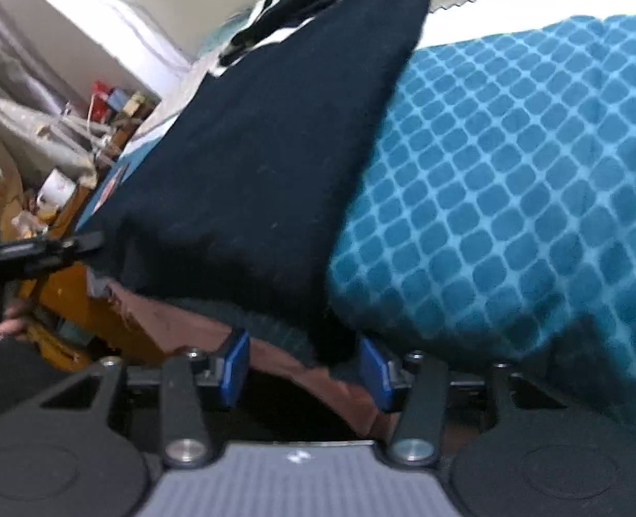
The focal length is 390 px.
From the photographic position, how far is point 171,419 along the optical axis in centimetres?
6.5

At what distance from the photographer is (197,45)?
85.8 centimetres

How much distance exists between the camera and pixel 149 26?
33.33 inches

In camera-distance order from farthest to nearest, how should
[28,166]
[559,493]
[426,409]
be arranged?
[28,166] > [426,409] > [559,493]

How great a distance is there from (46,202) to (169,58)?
517 mm

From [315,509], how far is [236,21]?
0.90 meters

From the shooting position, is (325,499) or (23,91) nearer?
(325,499)

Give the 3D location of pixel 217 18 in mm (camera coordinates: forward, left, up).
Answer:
(753, 229, 558)

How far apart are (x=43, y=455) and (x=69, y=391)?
0.03 metres

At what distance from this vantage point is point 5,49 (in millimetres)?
865

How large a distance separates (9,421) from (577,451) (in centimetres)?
10.6

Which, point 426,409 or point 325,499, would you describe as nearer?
point 325,499

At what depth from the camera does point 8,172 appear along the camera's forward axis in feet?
2.81

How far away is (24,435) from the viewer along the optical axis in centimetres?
5.0

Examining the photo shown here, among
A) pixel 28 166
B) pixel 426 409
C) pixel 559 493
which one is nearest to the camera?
pixel 559 493

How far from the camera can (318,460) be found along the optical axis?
2.28 inches

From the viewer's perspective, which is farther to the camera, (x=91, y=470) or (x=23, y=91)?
(x=23, y=91)

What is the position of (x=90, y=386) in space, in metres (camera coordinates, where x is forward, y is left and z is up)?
(0.077, 0.054, -0.031)

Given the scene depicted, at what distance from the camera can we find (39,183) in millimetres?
849

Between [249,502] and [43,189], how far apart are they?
105.8cm

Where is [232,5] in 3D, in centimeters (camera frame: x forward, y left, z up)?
(70.4, 18.1, 55.4)

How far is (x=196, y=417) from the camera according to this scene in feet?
0.22

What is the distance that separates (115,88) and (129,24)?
201 millimetres
